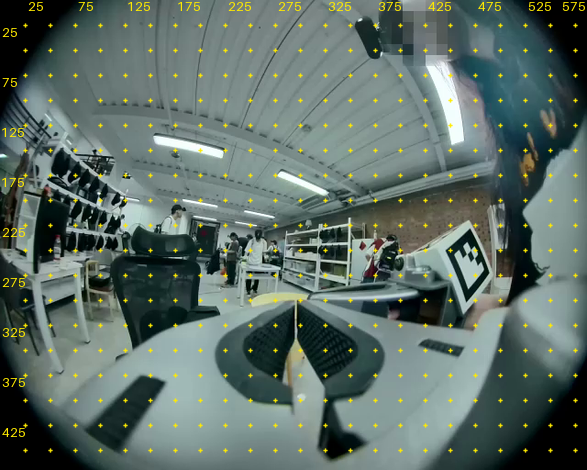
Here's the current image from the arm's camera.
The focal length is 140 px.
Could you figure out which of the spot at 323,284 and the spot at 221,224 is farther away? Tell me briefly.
The spot at 221,224 sits farther back.
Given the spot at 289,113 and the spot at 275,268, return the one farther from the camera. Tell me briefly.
It's the spot at 275,268.
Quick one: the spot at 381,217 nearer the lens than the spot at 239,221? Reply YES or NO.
YES
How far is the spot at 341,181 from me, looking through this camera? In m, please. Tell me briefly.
It's 2.69 m away.
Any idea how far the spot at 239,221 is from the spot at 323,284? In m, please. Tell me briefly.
Estimated: 3.71 m.
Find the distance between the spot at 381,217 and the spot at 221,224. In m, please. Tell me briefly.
About 5.50 m.
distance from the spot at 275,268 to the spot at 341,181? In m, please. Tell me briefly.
Around 2.26 m, point to point.
